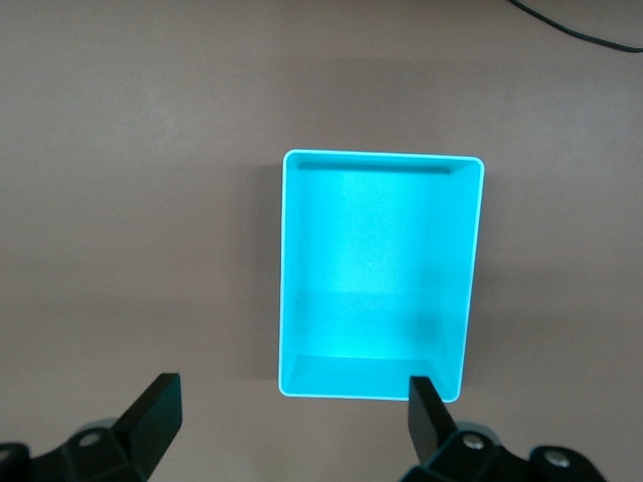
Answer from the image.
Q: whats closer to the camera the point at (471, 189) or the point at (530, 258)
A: the point at (471, 189)
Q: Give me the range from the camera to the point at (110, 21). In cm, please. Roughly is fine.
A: 53 cm
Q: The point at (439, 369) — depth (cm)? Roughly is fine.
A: 56 cm
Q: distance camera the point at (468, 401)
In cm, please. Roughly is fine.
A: 61 cm
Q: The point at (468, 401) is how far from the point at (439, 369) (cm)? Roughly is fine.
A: 10 cm
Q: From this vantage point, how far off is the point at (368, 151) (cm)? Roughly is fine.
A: 55 cm
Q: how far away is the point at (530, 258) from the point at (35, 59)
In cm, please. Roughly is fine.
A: 76 cm
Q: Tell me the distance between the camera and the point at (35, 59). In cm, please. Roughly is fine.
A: 54 cm
